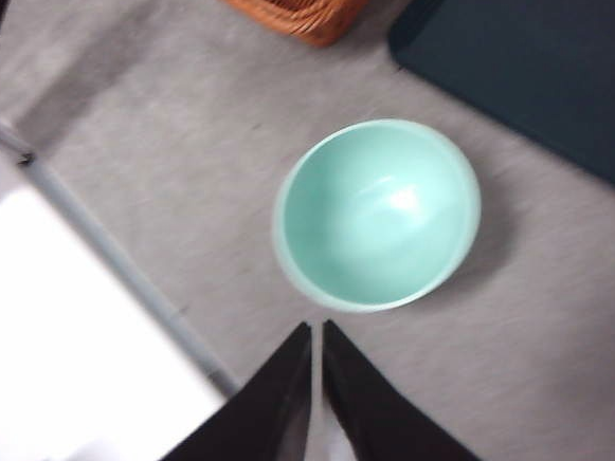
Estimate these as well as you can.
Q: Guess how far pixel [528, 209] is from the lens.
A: About 31.3 centimeters from the camera.
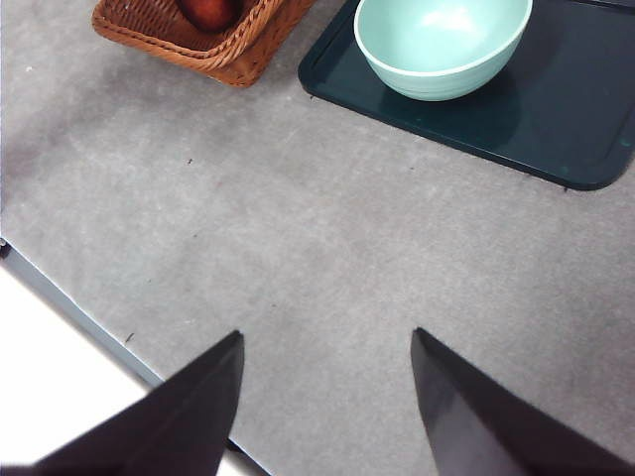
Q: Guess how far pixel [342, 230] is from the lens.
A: About 33.0 centimeters from the camera.
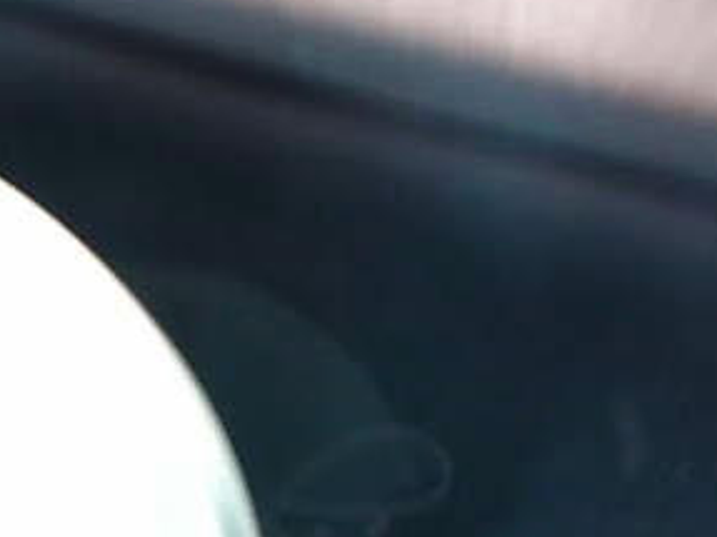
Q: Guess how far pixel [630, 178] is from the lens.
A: About 17.2 centimeters from the camera.
